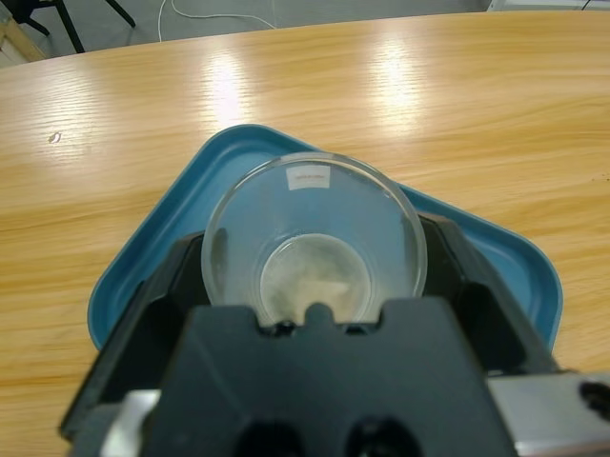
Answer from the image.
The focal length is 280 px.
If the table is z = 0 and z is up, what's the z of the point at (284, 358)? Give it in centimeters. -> 11.8
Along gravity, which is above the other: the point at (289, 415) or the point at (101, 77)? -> point at (289, 415)
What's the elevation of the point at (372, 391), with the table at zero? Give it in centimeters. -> 12.2
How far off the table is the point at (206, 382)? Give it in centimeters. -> 12.0
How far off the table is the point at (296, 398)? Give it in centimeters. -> 12.2
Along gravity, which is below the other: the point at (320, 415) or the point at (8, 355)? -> point at (8, 355)
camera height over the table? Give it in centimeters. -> 17.1
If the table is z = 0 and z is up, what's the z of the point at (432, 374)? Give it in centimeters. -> 12.1
